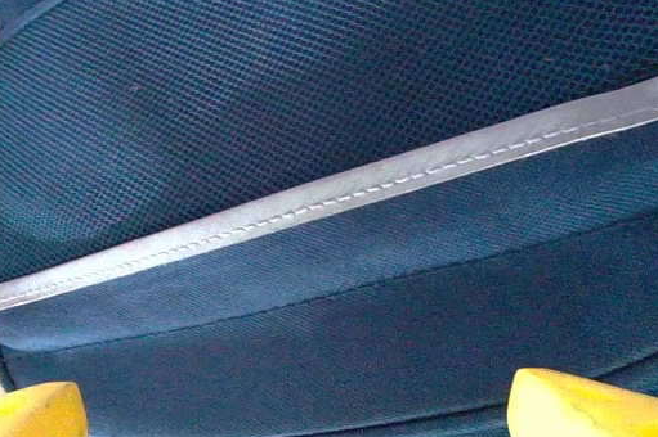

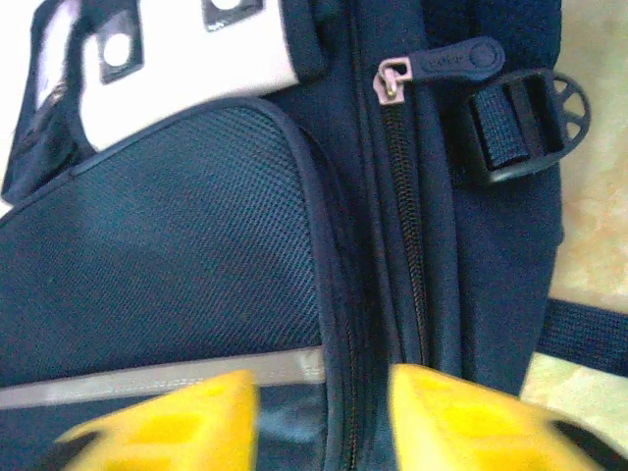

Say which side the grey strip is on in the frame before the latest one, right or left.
Right
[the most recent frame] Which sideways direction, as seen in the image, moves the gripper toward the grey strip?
Left
